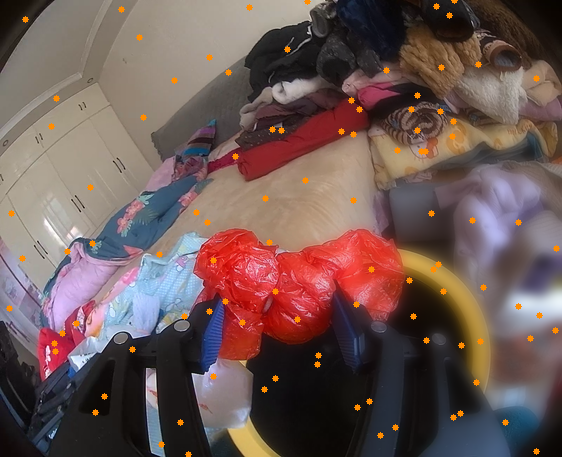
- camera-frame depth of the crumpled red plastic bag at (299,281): 4.1 inches
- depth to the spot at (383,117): 22.4 inches
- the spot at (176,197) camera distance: 39.7 inches
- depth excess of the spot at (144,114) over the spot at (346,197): 57.5 inches
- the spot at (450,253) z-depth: 21.6 inches
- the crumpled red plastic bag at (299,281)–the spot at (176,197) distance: 42.2 inches
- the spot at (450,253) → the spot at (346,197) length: 17.2 inches
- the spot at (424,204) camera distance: 22.4 inches
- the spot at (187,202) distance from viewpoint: 39.8 inches
